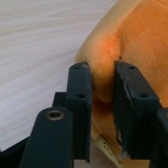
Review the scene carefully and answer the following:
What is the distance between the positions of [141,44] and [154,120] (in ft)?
0.177

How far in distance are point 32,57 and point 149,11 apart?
4.84 inches

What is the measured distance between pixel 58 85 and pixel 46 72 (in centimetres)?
1.6

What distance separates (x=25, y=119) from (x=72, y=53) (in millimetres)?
83

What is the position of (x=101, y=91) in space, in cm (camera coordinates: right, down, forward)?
(0.8, 0.3, 10.8)

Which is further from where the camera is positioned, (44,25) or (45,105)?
(44,25)

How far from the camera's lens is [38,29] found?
0.750ft

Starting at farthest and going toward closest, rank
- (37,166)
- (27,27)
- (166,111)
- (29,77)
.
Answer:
(27,27), (29,77), (166,111), (37,166)

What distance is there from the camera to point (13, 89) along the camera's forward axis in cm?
18.0

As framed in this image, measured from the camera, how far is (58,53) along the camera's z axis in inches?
8.48

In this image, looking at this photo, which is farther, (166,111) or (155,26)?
(155,26)

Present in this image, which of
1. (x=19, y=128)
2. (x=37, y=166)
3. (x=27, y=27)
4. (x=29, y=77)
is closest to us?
(x=37, y=166)

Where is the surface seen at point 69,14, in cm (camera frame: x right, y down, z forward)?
(-1.7, -8.0, 25.5)

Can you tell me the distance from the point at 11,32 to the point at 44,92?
7.5 centimetres

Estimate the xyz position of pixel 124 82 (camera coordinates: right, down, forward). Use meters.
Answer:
(0.016, 0.000, 0.088)

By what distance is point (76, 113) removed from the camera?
7.8cm

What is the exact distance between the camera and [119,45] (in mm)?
117

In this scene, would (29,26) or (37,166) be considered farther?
(29,26)

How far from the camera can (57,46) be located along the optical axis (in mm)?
220

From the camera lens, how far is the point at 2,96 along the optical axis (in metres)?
0.174

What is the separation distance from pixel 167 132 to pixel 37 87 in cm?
13.7

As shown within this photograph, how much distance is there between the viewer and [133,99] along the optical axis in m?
0.077

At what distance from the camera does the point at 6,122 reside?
0.535ft
